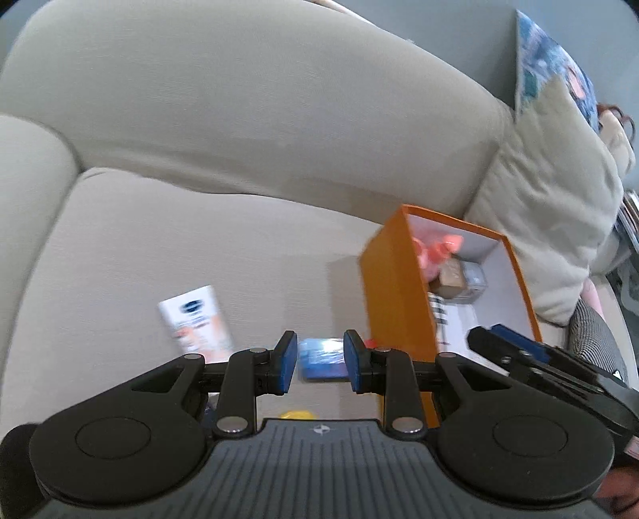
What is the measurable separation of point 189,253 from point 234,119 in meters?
0.196

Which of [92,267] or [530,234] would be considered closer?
[92,267]

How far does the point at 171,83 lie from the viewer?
12.47 inches

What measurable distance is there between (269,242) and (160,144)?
223mm

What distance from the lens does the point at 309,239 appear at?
417 millimetres

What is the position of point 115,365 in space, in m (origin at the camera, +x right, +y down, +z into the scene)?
(-0.208, 0.103, 0.240)

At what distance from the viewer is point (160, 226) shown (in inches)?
13.43

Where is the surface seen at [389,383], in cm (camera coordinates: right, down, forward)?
(2.0, 3.3, 7.8)

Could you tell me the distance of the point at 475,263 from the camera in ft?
1.488

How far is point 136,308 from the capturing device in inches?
11.01

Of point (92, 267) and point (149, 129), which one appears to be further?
point (149, 129)

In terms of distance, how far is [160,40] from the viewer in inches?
10.77

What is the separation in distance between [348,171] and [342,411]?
0.343m

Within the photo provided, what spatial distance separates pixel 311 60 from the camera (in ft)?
1.118

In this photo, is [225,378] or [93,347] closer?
[225,378]

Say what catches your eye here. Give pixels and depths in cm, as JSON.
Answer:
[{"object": "beige cushion", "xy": [555, 223], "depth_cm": 41.7}, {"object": "white tube", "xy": [195, 323], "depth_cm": 27.7}, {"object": "blue packet", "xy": [321, 357], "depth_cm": 31.6}, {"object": "orange box", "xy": [393, 295], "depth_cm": 33.9}, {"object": "sofa backrest", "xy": [259, 111], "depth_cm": 37.1}]

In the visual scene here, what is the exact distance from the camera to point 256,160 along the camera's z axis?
16.39 inches

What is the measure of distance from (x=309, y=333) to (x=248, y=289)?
0.088m
